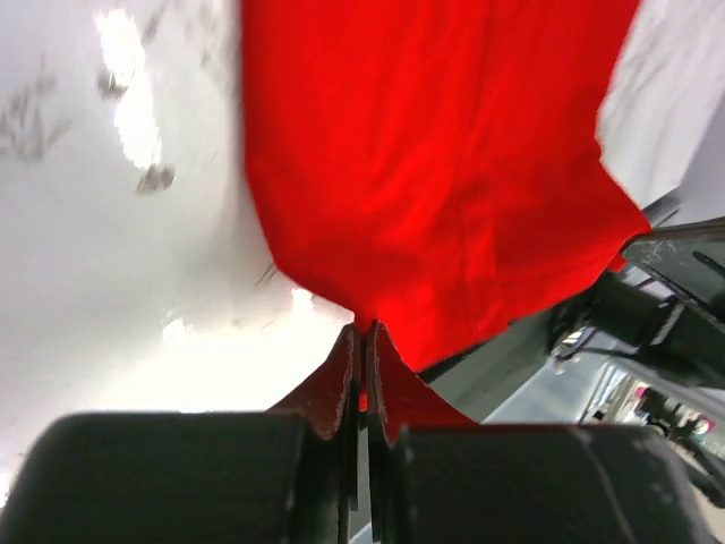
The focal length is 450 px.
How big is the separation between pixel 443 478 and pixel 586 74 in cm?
27.5

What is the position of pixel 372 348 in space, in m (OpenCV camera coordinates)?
(0.001, 0.019, 0.113)

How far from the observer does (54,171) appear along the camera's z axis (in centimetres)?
10.4

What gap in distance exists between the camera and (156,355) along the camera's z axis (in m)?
0.146

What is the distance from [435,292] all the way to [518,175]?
8.3cm

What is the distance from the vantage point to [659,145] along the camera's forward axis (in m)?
0.455

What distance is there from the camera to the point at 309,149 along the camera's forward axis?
14.7 centimetres

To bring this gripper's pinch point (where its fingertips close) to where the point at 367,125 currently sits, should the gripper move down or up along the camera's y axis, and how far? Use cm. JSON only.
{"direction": "up", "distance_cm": 7.3}

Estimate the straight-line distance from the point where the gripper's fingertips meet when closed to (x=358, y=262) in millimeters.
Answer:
40

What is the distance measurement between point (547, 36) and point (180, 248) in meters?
0.197

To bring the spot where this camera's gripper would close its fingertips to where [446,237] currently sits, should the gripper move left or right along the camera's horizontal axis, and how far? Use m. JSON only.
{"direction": "right", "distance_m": 0.041}

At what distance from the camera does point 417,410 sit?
1.35 inches

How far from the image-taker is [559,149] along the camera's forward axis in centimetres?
25.8

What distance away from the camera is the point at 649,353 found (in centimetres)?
43.2

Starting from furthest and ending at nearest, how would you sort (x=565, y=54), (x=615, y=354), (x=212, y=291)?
(x=615, y=354) > (x=565, y=54) > (x=212, y=291)

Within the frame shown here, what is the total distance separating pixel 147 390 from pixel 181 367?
0.042ft

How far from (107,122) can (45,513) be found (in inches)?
4.03

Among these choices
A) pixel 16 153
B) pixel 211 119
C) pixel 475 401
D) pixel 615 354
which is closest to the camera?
pixel 16 153

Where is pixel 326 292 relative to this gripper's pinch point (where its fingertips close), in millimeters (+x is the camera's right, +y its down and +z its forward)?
(-15, -11, 25)

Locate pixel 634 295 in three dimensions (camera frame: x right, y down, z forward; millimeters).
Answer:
(275, 22, 455)

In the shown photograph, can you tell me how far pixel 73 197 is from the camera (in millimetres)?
109

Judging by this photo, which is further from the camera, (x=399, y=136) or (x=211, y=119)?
(x=399, y=136)

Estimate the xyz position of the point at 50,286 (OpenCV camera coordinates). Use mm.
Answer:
(-83, 3, 114)

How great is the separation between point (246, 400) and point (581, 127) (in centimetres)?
23.8

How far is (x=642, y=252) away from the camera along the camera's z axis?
0.833ft

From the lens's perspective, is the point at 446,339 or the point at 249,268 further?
the point at 446,339

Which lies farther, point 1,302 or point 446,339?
point 446,339
